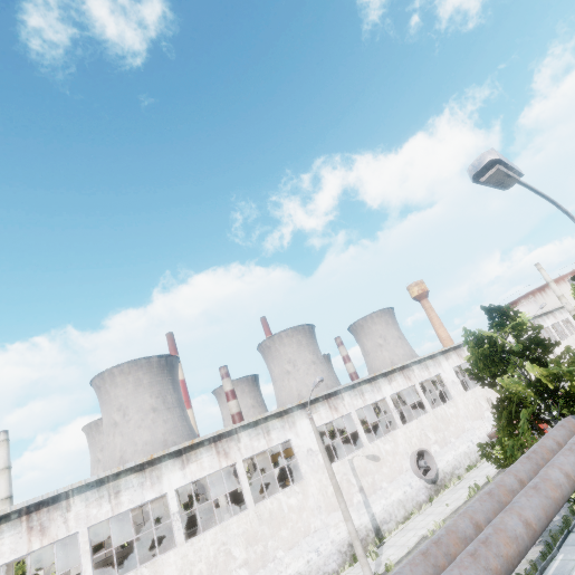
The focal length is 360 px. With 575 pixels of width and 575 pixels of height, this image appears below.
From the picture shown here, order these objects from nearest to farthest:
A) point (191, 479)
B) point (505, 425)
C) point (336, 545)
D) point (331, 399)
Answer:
point (505, 425) → point (191, 479) → point (336, 545) → point (331, 399)

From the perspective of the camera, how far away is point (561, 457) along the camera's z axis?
7308 millimetres

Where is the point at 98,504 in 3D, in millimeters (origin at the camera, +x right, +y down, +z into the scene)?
(-9315, 10851, 19471)

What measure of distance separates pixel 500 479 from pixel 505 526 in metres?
2.26

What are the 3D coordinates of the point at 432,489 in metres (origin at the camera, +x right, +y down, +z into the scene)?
(11.50, 15.79, 28.04)

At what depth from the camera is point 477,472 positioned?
2895cm

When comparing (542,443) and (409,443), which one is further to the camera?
(409,443)

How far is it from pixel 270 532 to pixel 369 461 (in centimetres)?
868

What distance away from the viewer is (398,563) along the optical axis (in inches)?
793

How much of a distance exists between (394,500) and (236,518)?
1185cm

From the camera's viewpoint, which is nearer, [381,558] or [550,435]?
[550,435]

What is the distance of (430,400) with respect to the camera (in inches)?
2102

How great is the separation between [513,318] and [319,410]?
1806cm

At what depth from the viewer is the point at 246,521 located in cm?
2175

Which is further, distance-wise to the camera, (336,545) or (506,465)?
(336,545)

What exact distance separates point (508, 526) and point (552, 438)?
4603mm

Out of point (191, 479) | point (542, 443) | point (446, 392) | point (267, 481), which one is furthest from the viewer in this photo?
point (446, 392)

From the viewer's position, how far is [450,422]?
32268 millimetres

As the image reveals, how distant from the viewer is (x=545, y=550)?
14.4 metres

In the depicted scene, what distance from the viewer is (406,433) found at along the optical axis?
97.2ft

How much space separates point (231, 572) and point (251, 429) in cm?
718

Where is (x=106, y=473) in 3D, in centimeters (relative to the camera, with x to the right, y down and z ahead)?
(-914, 957, 1982)

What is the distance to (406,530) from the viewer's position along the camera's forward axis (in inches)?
946
